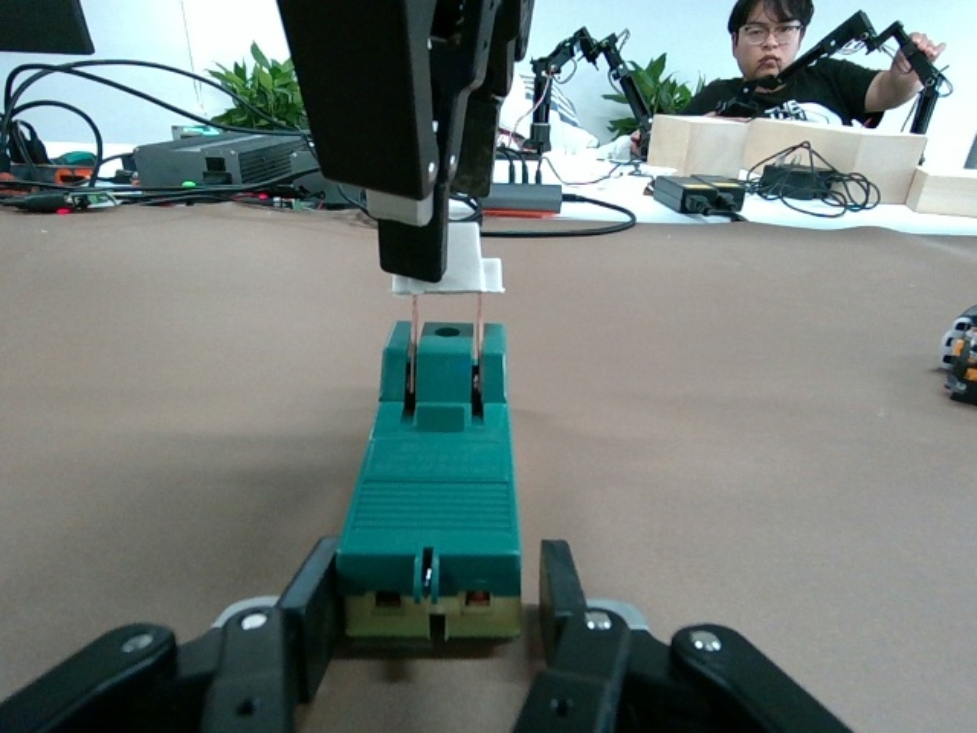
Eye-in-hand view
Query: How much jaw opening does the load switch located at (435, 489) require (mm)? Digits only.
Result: 42
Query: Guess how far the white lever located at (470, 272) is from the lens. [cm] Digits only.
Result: 19.7
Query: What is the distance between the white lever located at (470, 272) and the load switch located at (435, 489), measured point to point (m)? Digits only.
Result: 0.077
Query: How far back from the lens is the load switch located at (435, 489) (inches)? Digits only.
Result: 6.1
